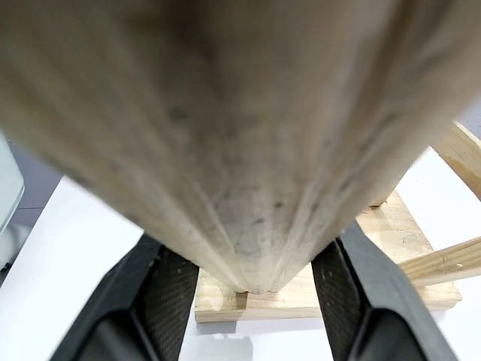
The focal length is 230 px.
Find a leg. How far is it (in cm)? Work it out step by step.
Location: (241, 150)
Edges: (24, 146), (427, 146)
Apparent size = 427 − 24 = 403 px
True size ≈ 7.2 cm
Depth = focal length × true size ÷ apparent size = 230 × 7.2 ÷ 403 = 4.1 cm
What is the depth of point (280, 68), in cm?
3.1
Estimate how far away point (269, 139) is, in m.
0.038
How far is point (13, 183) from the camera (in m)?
0.200
